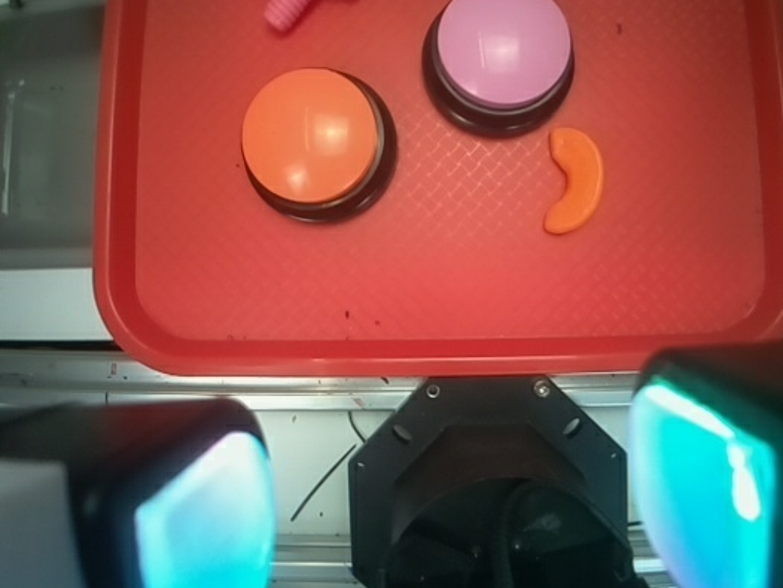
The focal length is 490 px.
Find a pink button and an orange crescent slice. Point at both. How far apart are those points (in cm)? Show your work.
Pink button: at (502, 51), depth ≈ 25.4 cm
Orange crescent slice: at (573, 180), depth ≈ 28.0 cm
Gap across the image ≈ 7.7 cm
Depth gap = 28.0 − 25.4 = 2.6 cm
Straight-line distance = √(gap across the image² + depth gap²) = √(7.7² + 2.6²) = 8.1 cm
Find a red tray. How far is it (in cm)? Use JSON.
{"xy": [448, 337], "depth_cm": 28.4}
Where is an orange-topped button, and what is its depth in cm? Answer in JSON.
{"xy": [314, 142], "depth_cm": 25.2}
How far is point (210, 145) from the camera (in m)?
0.28
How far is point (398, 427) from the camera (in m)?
0.26
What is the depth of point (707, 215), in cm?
29.3
